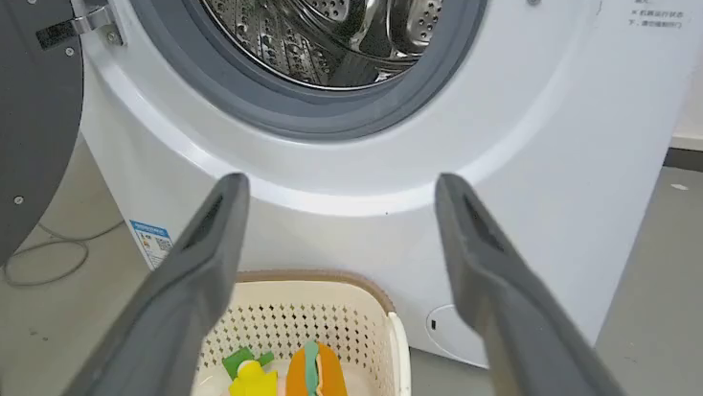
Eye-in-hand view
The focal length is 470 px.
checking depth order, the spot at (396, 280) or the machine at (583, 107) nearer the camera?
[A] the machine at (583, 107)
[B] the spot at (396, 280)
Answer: A
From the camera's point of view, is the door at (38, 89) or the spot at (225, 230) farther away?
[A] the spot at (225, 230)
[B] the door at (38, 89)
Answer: B
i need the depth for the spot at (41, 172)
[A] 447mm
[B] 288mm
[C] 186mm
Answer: A
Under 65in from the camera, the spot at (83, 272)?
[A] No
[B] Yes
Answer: B
